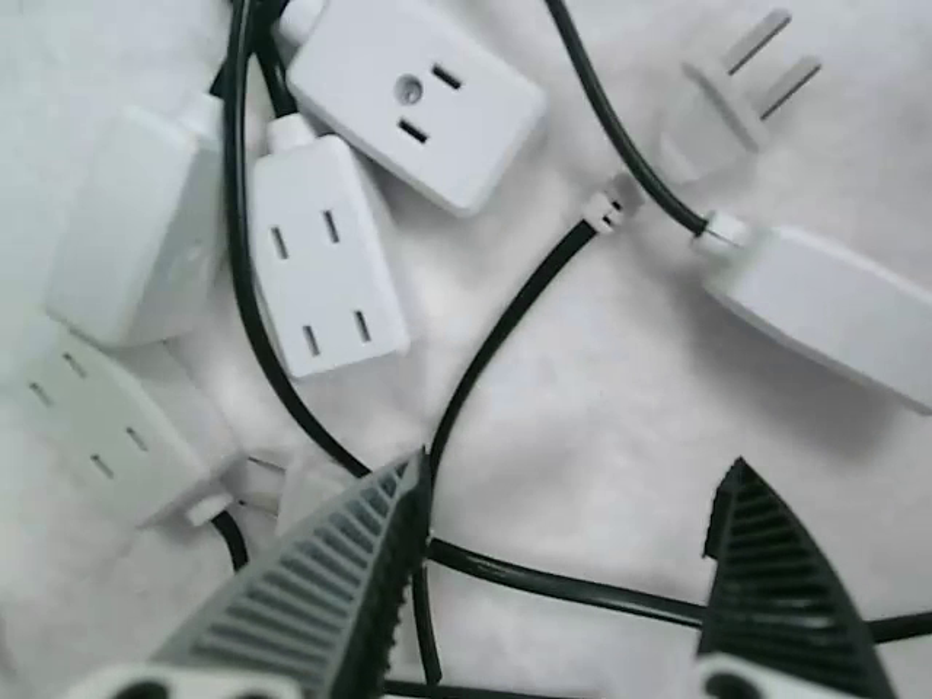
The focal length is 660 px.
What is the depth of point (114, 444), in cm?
15.4
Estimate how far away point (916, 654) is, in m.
0.159
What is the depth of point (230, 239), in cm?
14.0
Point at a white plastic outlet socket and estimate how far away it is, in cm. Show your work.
Position in the image: (322, 219)
Edges: (290, 115), (353, 362)
Span in pixels = sqrt((353 - 290)**2 + (362 - 115)**2) = 255 px
Actual span ~ 5.3 cm
Distance from the camera = focal length * actual span / span in pixels = 660 * 5.3 / 255 = 13.7 cm
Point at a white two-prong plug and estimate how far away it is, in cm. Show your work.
Position in the image: (714, 127)
Edges: (708, 62), (760, 150)
Span in pixels = sqrt((760 - 708)**2 + (150 - 62)**2) = 102 px
Actual span ~ 2.0 cm
Distance from the camera = focal length * actual span / span in pixels = 660 * 2.0 / 102 = 12.9 cm
